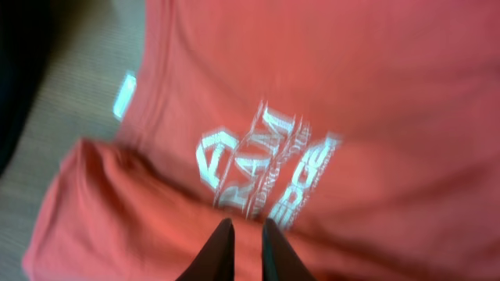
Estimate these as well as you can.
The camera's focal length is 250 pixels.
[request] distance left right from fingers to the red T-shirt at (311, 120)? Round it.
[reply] Right 4 centimetres.
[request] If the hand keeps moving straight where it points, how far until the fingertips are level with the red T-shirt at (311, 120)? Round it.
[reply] 10 centimetres.
